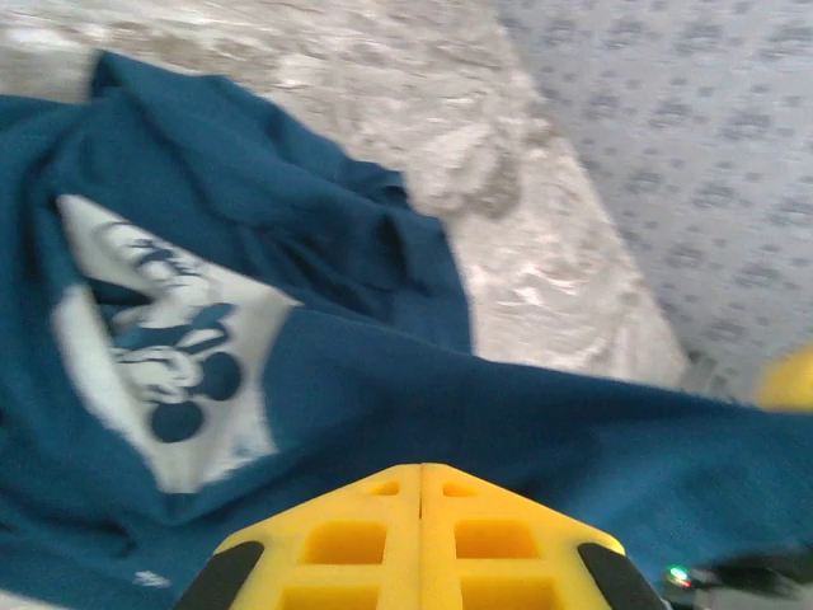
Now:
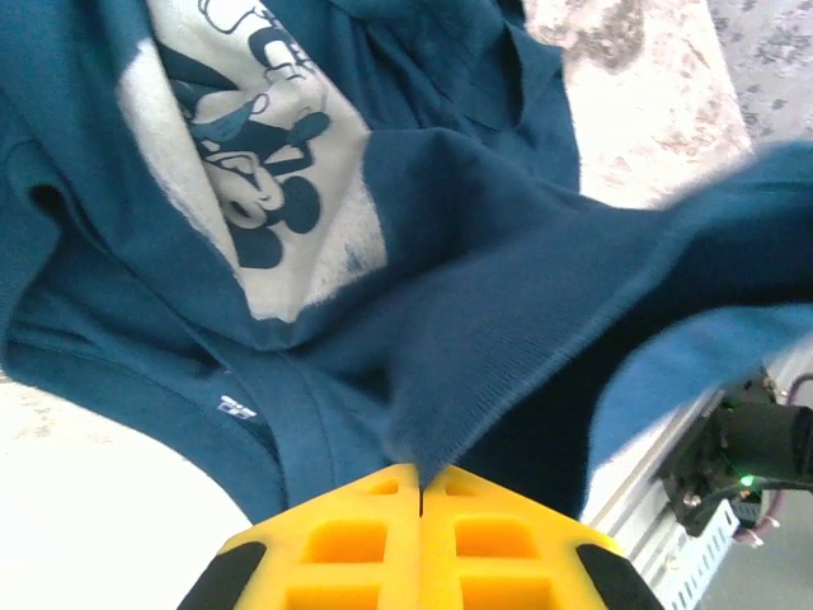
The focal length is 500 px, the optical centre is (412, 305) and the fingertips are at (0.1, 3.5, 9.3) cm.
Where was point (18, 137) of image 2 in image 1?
out of view
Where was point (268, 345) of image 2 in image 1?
[176, 518]
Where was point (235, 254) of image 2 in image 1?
[149, 436]
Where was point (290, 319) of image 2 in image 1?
[196, 491]
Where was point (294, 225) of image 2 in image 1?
[213, 394]
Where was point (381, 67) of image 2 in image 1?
[286, 255]
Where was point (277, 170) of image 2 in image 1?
[196, 350]
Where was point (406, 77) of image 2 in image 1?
[305, 261]
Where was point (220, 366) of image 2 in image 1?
[136, 541]
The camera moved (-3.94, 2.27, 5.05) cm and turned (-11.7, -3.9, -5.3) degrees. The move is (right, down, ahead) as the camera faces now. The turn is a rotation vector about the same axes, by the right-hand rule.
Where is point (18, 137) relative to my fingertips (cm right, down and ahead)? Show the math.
Same point in image 1: out of view, so can't triangulate
Estimated depth: about 16.5 cm
Right of the camera: about -13.2 cm
Down from the camera: about -5.6 cm
From the fingertips = (right, down, depth) - fingertips = (-13.2, -5.6, 16.5) - (0.1, 3.5, 9.3) = (-13.3, -9.1, 7.2) cm
Between the fingers? no
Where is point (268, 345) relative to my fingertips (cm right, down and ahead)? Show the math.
Same point in image 1: (176, 518)
Lens distortion: too large to triangulate
Estimated depth: about 20.9 cm
Right of the camera = (x - centre x) * depth / focal length = (268 - 412) * 20.9 / 500 = -6.0 cm
Down from the camera = (y - centre y) * depth / focal length = (345 - 305) * 20.9 / 500 = 1.7 cm
From the fingertips = (right, down, depth) - fingertips = (-6.0, 1.7, 20.9) - (0.1, 3.5, 9.3) = (-6.1, -1.8, 11.6) cm
Between the fingers? no
